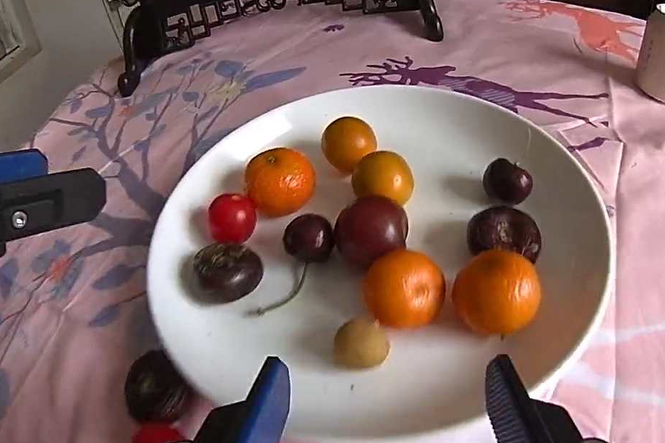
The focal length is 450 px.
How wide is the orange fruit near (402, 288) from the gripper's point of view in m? 0.038
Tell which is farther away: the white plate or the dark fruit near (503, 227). dark fruit
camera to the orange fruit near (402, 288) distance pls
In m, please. 0.199
